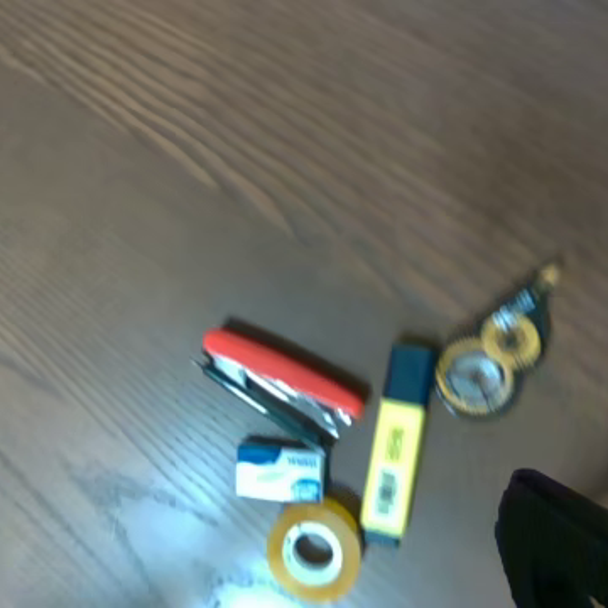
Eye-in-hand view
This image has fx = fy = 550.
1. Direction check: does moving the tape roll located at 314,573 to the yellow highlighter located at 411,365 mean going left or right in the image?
right
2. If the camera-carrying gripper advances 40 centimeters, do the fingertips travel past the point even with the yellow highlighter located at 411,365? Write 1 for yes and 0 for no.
1
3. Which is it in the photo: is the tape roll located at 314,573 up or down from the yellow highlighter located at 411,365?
down
